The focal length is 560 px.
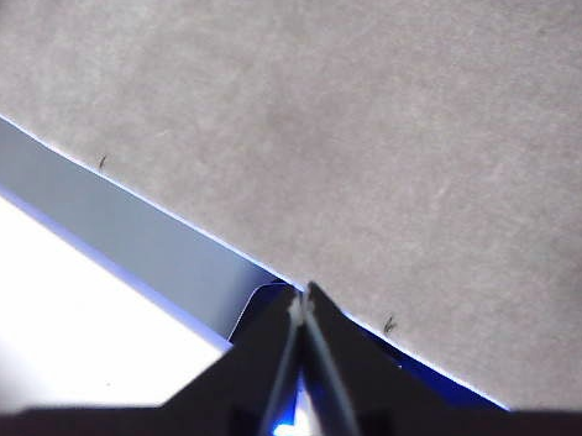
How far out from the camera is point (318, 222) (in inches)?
12.07

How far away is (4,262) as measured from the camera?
1.319 ft

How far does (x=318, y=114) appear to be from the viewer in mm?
316

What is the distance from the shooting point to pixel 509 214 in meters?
0.266

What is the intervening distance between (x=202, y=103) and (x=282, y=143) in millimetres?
65

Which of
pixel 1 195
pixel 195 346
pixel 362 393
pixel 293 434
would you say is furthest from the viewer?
pixel 1 195

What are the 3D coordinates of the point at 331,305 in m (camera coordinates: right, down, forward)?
(0.009, 0.019, 0.120)

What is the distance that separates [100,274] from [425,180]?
0.216 metres

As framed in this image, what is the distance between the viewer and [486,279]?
0.875 feet

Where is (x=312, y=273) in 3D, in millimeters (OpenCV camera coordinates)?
(11, 30, 304)

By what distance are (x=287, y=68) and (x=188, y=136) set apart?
0.251ft

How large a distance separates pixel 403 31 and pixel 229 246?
15.7 centimetres

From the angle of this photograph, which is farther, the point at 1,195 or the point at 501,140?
the point at 1,195

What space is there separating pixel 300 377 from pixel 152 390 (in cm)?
23.8

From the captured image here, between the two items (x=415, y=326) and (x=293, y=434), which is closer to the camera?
(x=293, y=434)

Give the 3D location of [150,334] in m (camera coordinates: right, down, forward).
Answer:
(-0.085, 0.070, 0.344)

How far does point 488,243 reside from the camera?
0.880 feet

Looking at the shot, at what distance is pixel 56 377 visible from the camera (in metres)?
0.367

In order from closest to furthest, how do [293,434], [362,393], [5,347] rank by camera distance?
[362,393]
[293,434]
[5,347]

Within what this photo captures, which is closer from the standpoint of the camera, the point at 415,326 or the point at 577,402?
the point at 577,402

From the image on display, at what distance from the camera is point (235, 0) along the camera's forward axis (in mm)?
351

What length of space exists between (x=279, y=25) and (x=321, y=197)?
0.367ft

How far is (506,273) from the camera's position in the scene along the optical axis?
0.263 metres
